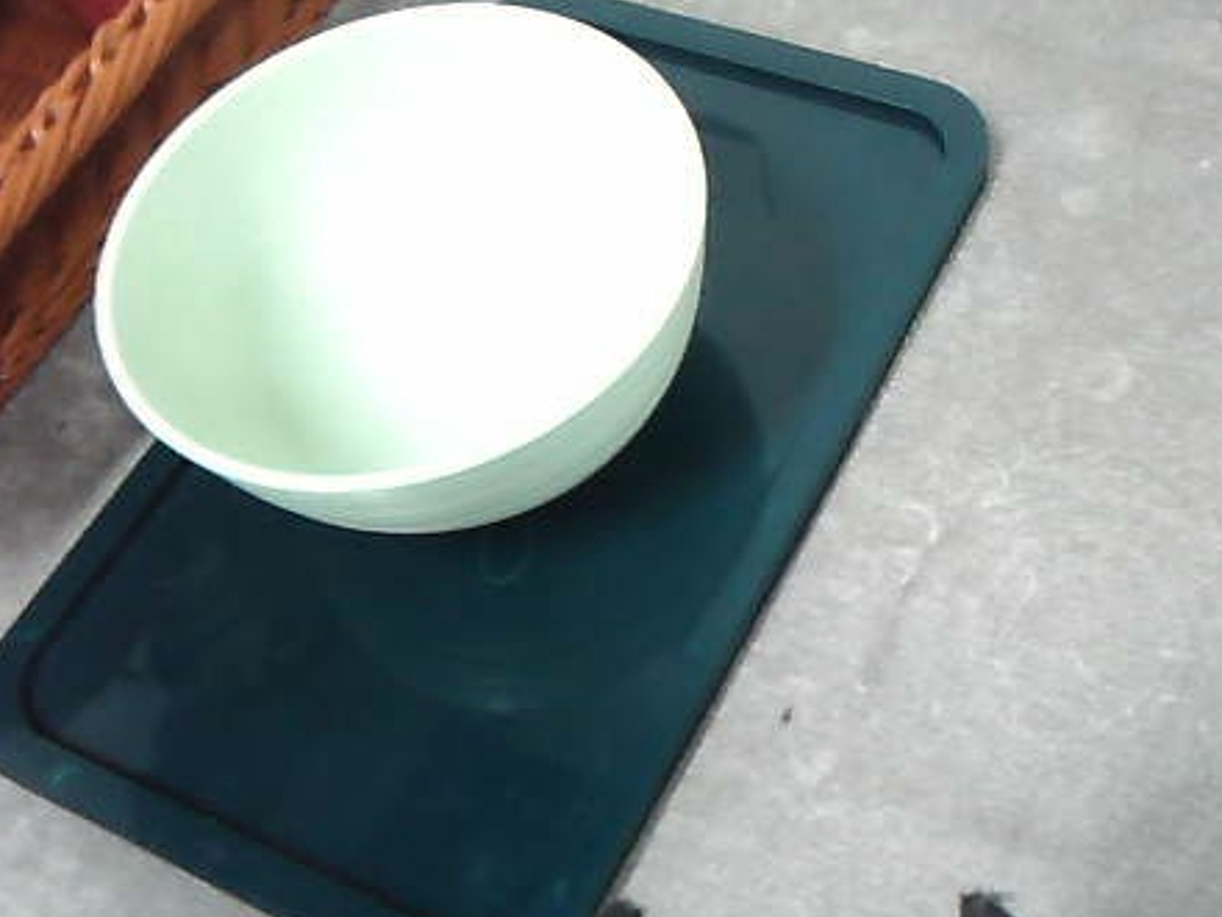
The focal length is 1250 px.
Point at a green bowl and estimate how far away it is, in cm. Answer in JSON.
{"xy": [398, 295], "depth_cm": 32.3}
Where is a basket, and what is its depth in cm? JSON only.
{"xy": [23, 143], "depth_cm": 29.0}
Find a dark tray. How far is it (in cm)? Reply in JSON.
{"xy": [412, 740], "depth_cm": 28.6}
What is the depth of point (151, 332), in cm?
27.5
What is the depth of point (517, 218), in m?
0.32
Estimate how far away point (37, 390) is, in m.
0.34
